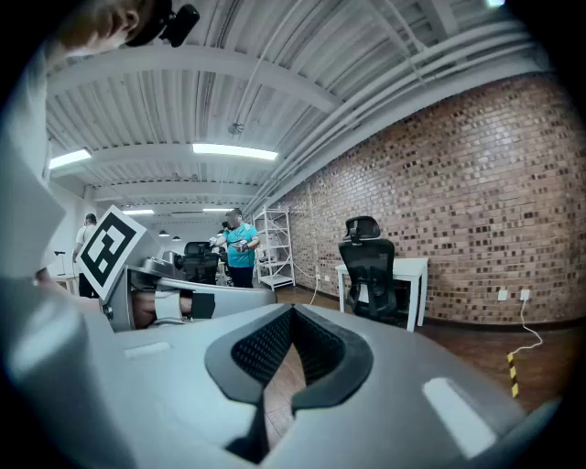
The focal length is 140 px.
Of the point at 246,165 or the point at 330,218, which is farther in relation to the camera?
the point at 246,165

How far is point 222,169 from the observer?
9.945 feet

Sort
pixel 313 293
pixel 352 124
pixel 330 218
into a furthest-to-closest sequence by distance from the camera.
pixel 313 293 → pixel 330 218 → pixel 352 124

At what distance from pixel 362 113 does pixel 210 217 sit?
17.577 ft

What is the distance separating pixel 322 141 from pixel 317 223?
1437 mm

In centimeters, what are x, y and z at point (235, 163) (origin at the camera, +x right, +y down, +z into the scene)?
(-133.4, -163.2, 279.0)

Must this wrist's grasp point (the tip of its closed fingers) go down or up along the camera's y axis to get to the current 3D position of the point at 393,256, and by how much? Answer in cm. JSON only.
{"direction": "down", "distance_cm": 10.5}

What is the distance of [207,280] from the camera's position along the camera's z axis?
4.998ft

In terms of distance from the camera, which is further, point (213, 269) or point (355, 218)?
point (213, 269)

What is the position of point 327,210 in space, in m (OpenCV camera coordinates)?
(0.577, -0.442, 2.369)

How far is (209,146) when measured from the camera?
1.46m

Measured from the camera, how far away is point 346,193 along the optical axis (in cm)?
200.6

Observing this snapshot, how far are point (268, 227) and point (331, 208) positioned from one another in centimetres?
196.3

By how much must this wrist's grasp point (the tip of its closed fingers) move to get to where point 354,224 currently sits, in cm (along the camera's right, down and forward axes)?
(50.8, -14.0, 98.6)

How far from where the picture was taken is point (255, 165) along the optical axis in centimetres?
297.6

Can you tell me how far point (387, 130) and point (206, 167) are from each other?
11.944ft

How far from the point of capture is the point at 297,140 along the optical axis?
2.40 m

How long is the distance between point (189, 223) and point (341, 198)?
5.21m

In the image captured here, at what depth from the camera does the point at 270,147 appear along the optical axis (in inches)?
100.26

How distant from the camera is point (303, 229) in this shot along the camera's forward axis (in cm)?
299.7

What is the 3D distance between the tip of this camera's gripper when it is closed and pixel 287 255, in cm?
352.4

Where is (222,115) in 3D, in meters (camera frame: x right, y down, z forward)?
(-1.084, -1.811, 1.561)

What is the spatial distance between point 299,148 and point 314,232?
5.056 ft

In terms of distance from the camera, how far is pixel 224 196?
3.96 meters

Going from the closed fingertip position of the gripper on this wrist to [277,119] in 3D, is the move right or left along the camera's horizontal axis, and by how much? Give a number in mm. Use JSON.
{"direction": "left", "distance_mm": 261}

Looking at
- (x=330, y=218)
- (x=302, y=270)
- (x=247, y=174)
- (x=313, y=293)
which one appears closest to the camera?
(x=330, y=218)

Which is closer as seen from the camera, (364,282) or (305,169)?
(364,282)
